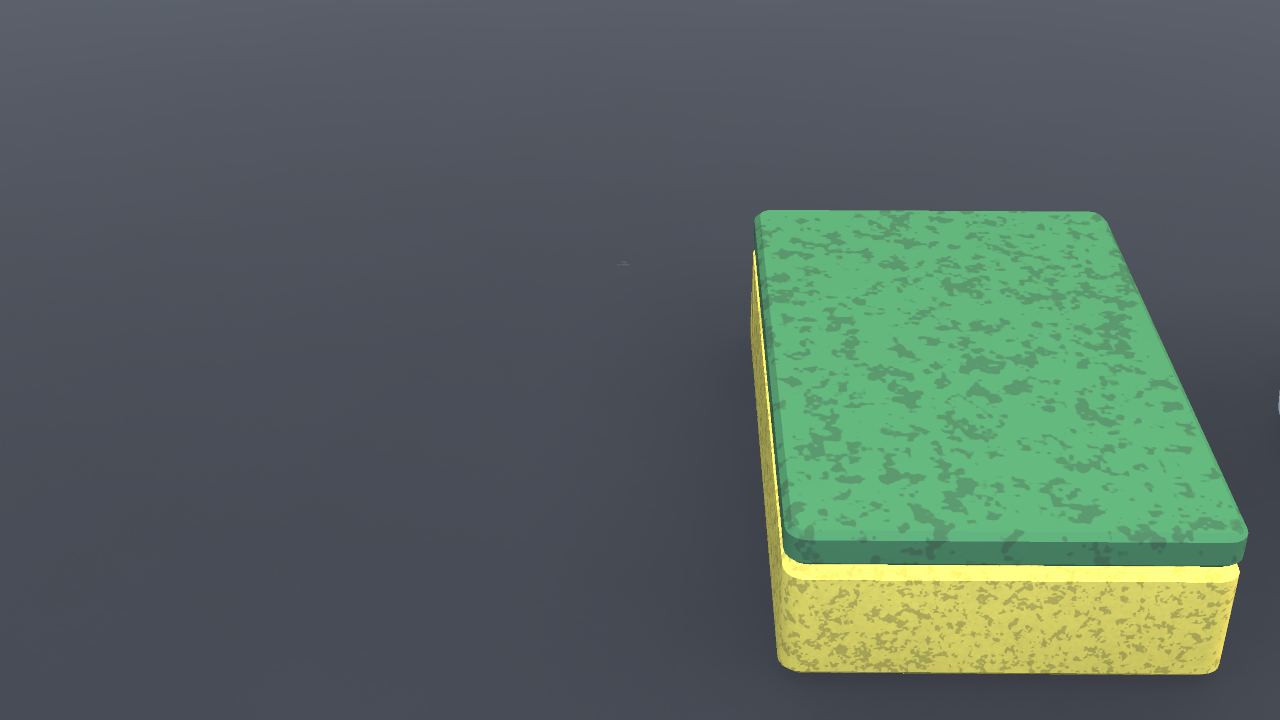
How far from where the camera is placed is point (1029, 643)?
26.1cm

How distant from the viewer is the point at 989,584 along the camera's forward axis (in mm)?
256

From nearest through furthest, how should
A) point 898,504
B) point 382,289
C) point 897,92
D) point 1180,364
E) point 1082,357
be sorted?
point 898,504 < point 1082,357 < point 1180,364 < point 382,289 < point 897,92

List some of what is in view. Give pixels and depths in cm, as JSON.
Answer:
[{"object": "sponge", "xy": [979, 452], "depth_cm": 26.9}]

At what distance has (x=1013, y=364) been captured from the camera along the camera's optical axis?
0.290m

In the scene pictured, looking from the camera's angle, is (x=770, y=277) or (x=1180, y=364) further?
(x=1180, y=364)

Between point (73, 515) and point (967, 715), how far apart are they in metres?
0.149

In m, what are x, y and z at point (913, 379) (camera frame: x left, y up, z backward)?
(-0.043, -0.003, -0.286)

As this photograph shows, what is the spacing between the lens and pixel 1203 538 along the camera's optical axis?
0.826ft

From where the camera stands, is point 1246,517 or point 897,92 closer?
point 1246,517

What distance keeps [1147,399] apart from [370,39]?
26.6 centimetres

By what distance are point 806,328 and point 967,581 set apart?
0.060m

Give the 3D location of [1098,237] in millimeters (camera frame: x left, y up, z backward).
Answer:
(-83, 22, -327)

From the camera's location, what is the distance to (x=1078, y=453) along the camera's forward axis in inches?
10.57

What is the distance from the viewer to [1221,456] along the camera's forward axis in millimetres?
315

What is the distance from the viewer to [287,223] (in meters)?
0.390

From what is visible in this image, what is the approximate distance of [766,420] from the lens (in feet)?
0.972

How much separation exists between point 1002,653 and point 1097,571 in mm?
19
